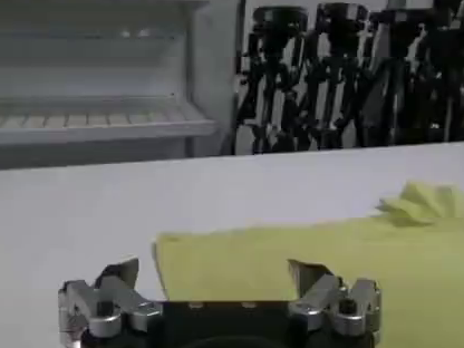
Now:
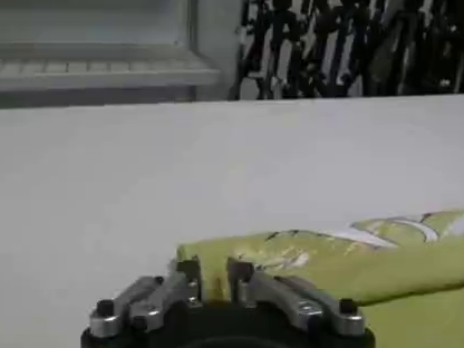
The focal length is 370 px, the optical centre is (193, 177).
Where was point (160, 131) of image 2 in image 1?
[156, 190]
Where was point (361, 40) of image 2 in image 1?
[352, 87]
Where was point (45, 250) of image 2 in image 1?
[40, 325]
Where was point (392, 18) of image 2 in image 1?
[379, 65]
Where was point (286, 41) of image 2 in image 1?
[278, 91]
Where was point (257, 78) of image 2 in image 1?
[252, 125]
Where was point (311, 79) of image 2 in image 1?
[305, 126]
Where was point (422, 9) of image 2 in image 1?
[407, 58]
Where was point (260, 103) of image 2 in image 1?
[254, 157]
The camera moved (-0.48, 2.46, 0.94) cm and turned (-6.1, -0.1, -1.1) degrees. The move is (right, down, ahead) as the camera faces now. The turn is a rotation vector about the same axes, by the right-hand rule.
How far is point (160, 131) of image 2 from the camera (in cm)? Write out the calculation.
In image 1: (156, 190)
Lens distortion: small
Corrected for the turn = (156, 190) rotated by (6.1, 0.1, 1.1) degrees = (157, 150)
Shift in y = 150 - 131 = 19 px
Pixels from centre = 150 - 177 = -27 px
Depth = (focal length · move down - pixels from centre · move ahead) / shift = (370 · 2.46 - (-27) · 0.94) / 19 = (910.2 - (-25.38)) / 19 = 935.58 / 19 = 49.2 cm
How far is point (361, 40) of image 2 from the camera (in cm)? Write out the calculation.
In image 1: (352, 87)
Lens distortion: small
Corrected for the turn = (352, 87) rotated by (6.1, 0.1, 1.1) degrees = (360, 47)
Shift in y = 47 - 40 = 7 px, too small to triangulate
Estimated depth ≈ 137.9 cm
